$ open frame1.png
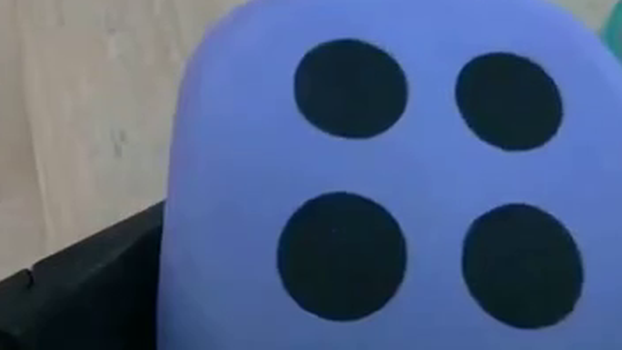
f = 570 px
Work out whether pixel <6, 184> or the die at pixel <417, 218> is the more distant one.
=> Pixel <6, 184>
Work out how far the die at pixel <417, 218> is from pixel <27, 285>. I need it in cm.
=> ~5.1 centimeters
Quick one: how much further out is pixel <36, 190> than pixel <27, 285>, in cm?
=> ~8.9 centimeters
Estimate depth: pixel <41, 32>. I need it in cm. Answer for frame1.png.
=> ~17.9 centimeters
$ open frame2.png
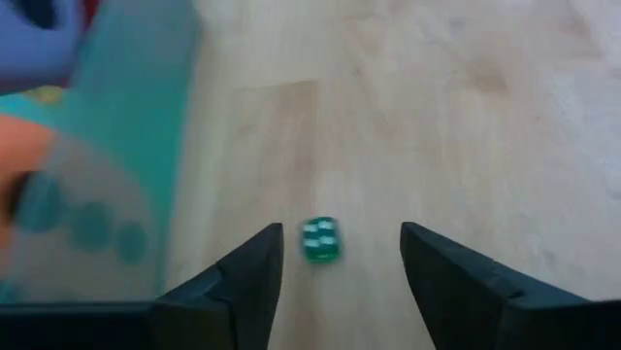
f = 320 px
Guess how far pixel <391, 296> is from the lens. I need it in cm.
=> ~10.9 centimeters
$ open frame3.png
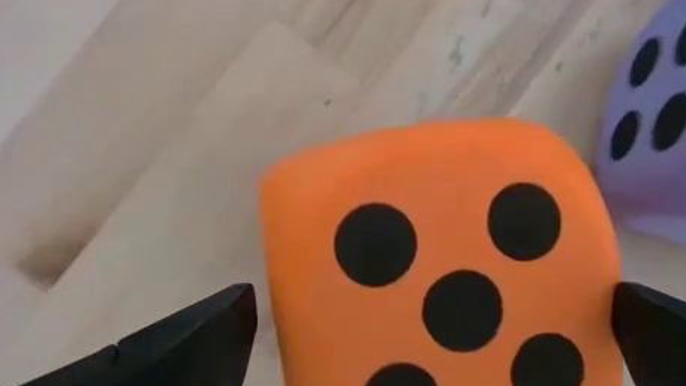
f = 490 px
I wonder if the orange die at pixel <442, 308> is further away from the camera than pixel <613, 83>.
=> No
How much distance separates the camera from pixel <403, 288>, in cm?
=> ~9.8 centimeters
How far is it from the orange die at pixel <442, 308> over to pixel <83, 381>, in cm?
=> ~6.4 centimeters
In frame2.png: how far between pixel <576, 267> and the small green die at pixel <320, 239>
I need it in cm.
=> ~8.7 centimeters
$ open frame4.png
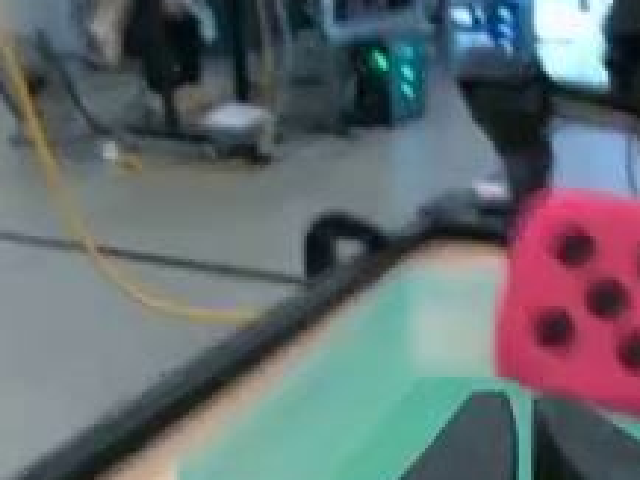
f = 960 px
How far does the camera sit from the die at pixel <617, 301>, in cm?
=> ~35.0 centimeters
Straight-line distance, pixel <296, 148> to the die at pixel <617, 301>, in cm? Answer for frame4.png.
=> ~413.1 centimeters
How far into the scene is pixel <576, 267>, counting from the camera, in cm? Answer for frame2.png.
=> ~10.3 centimeters
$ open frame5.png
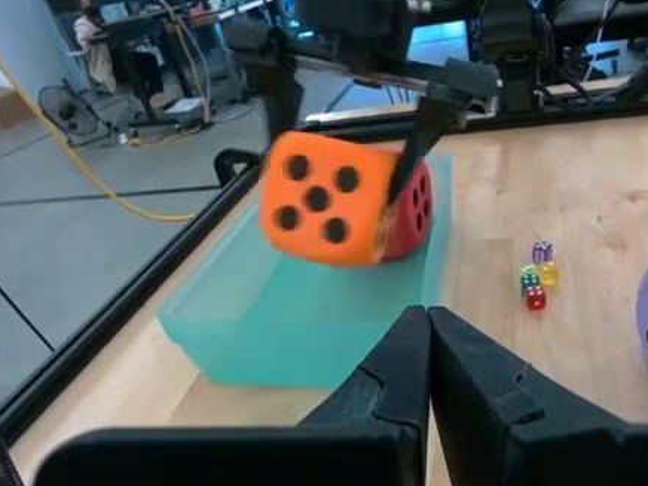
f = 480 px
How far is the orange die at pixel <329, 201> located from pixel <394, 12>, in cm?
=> ~12.3 centimeters
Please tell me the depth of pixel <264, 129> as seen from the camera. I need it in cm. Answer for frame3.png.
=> ~18.4 centimeters
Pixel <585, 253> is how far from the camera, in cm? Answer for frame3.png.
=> ~9.9 centimeters
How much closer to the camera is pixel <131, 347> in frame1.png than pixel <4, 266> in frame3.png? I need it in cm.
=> 9.8 centimeters
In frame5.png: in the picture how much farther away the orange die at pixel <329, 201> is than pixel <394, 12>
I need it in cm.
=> ~4.3 centimeters
